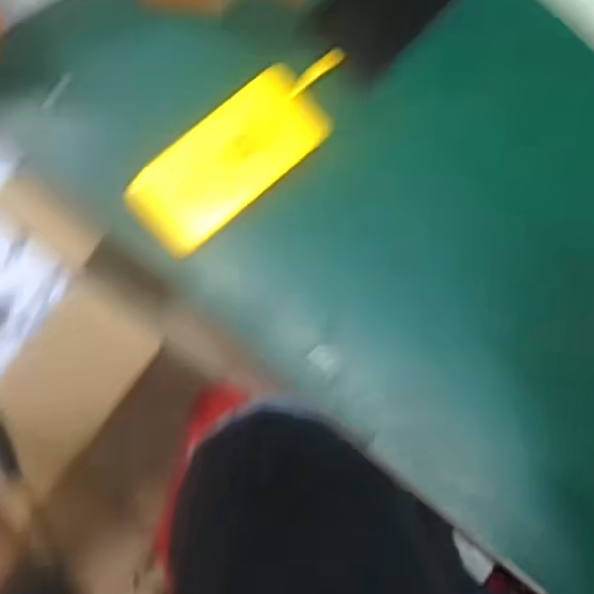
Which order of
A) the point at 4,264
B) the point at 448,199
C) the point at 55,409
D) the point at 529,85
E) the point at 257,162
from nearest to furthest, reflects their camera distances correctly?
the point at 257,162 < the point at 529,85 < the point at 448,199 < the point at 55,409 < the point at 4,264

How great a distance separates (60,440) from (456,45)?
0.701m

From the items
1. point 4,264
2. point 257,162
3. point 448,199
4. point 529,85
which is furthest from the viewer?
point 4,264

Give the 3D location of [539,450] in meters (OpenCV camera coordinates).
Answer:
(0.227, 0.143, 0.553)

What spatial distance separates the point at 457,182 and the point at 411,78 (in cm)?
11.0

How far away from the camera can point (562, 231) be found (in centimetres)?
53.9

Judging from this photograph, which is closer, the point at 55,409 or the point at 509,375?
the point at 509,375

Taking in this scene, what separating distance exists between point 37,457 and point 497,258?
2.123 ft

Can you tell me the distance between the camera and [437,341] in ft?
2.004

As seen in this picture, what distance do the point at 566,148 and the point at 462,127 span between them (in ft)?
0.321

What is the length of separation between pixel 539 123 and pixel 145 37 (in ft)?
1.162

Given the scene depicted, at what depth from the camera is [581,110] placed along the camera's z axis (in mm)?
509

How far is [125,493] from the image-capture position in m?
1.191

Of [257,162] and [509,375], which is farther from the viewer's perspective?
[509,375]

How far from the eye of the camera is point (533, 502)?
549 mm

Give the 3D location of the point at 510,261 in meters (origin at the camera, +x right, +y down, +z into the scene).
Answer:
(0.206, -0.034, 0.571)

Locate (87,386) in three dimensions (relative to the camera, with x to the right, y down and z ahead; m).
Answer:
(-0.308, 0.132, 0.868)

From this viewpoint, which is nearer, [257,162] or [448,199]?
[257,162]

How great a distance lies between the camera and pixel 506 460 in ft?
1.869

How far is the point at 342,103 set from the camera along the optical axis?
597 mm

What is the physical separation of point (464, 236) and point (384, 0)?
235mm

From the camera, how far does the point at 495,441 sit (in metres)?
0.578

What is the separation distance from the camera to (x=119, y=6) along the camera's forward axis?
0.466 metres
